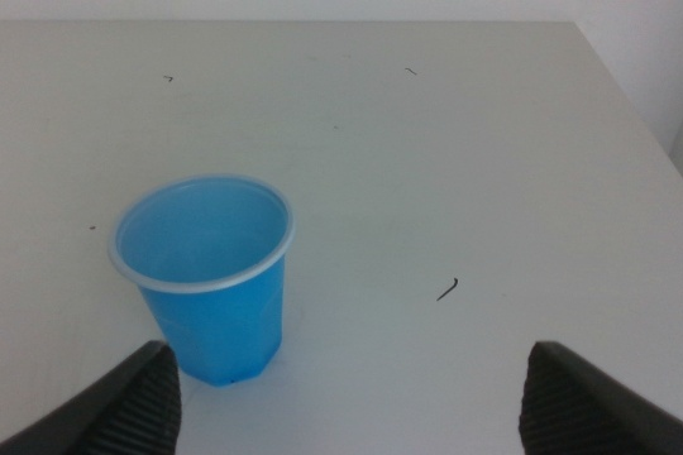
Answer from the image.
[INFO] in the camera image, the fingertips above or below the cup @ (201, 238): below
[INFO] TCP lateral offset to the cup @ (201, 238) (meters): left 0.064
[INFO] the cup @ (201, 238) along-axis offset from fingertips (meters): 0.147
